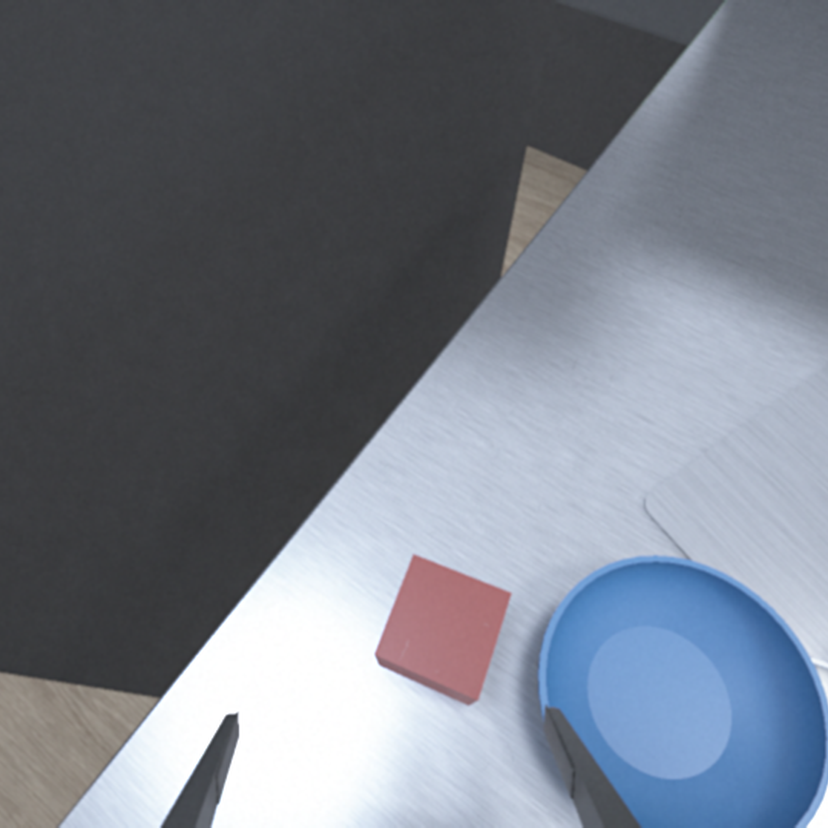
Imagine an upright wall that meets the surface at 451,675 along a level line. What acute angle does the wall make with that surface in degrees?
About 90 degrees.

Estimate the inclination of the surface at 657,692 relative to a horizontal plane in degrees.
About 0 degrees.

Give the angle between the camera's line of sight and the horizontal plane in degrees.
About 62 degrees.

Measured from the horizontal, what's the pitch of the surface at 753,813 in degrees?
About 46 degrees.

